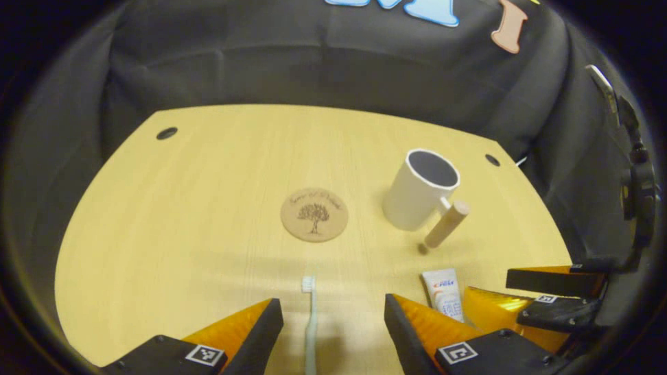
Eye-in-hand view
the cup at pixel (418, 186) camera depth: 27.3 cm.
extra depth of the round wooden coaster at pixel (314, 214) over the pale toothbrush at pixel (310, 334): 13.8 cm.
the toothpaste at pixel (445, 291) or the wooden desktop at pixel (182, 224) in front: The toothpaste.
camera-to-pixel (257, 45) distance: 53.4 cm.
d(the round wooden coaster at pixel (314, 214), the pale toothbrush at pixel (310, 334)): 19.5 cm.
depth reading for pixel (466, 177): 48.7 cm.
